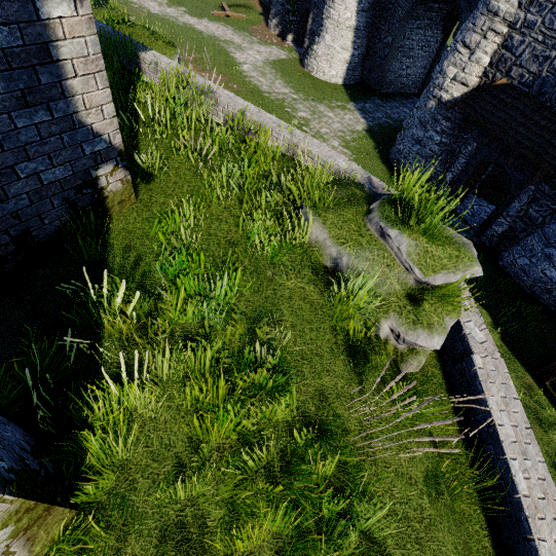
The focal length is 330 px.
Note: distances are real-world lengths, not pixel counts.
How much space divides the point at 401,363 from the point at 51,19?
19.4ft

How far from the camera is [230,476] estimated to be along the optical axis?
3.40m

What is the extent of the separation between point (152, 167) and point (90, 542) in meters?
5.48

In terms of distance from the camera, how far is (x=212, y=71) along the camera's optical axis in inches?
811

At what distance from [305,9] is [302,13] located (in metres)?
0.54

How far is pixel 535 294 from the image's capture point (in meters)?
11.9

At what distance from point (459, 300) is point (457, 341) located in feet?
2.83

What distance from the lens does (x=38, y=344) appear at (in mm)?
3620

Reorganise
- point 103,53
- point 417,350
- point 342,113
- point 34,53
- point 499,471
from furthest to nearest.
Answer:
point 342,113 > point 103,53 > point 417,350 > point 499,471 > point 34,53

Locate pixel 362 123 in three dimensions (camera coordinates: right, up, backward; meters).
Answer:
(5.14, 9.42, -19.43)

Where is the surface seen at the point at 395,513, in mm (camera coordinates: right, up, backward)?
(1229, -2446, -3548)

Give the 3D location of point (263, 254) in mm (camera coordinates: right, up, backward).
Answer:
(-227, 396, -5309)

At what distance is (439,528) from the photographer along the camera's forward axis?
11.6 ft

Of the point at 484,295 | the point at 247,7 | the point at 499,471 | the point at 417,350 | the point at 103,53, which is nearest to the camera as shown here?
the point at 499,471

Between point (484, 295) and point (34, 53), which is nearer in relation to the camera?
point (34, 53)

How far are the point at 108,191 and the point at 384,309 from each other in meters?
4.49

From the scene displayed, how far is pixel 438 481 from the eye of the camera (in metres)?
3.71

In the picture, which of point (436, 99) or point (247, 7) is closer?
point (436, 99)

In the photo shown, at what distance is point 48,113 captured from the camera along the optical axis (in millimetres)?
3658

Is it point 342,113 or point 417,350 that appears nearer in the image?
point 417,350

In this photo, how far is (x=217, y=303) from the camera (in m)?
4.63

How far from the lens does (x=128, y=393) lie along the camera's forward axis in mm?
3429

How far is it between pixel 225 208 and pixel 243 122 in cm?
350
